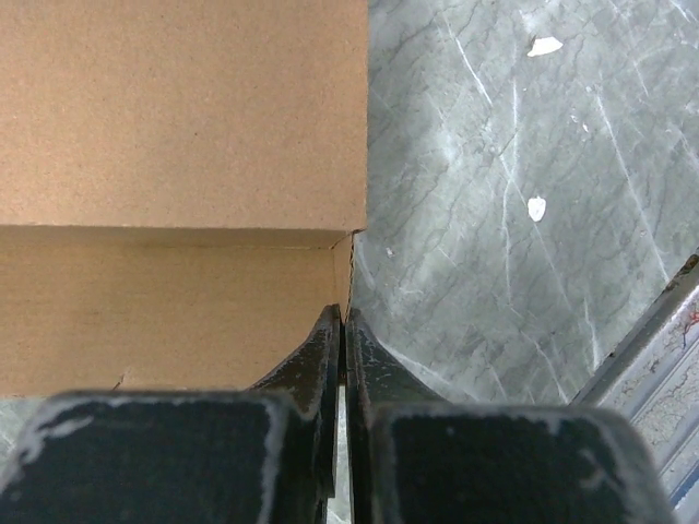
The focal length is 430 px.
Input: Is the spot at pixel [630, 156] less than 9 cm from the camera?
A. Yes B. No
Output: B. No
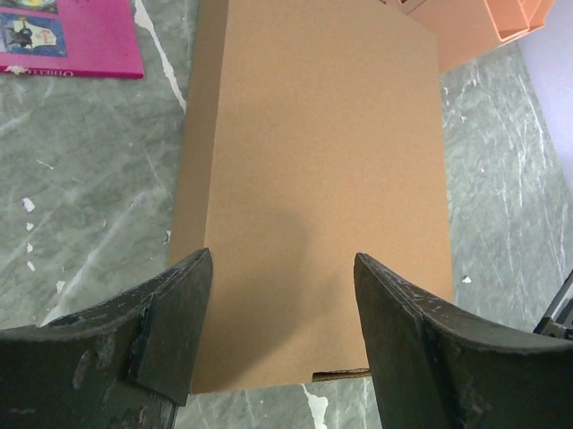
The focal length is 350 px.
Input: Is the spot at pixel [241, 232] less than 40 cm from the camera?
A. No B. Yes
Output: B. Yes
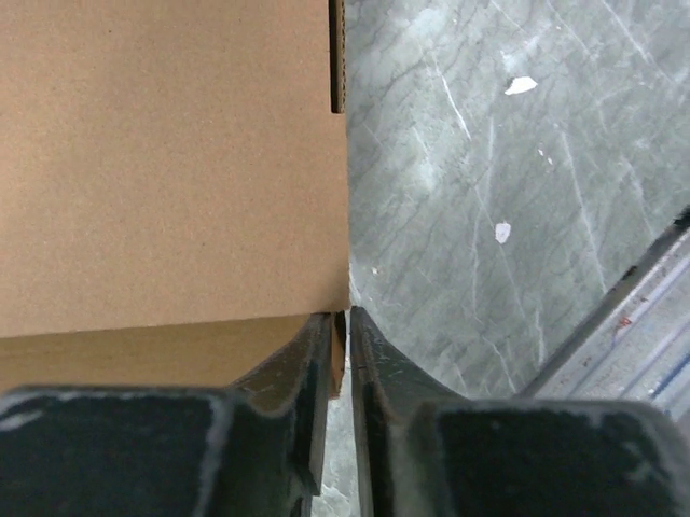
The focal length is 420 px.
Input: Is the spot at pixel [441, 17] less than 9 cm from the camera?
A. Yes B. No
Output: B. No
